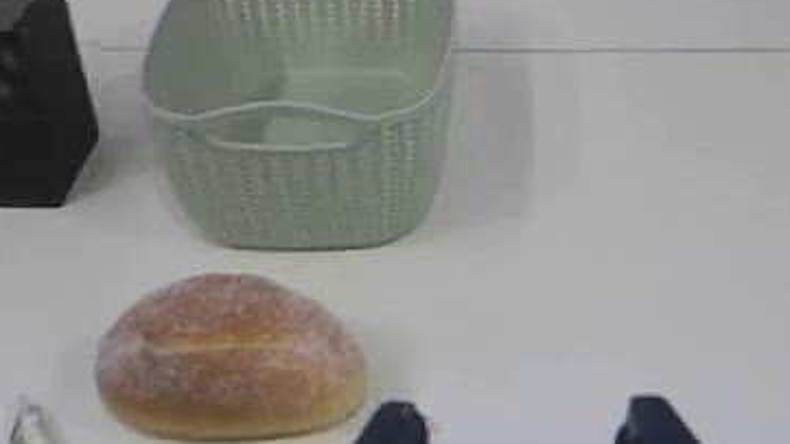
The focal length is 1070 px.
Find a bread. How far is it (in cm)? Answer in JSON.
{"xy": [222, 357], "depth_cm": 43.3}
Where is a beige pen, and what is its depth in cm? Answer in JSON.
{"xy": [31, 442], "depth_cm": 45.7}
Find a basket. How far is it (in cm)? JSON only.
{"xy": [298, 71], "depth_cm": 70.2}
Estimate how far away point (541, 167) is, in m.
0.631
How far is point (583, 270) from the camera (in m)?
0.561
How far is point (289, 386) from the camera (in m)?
0.441
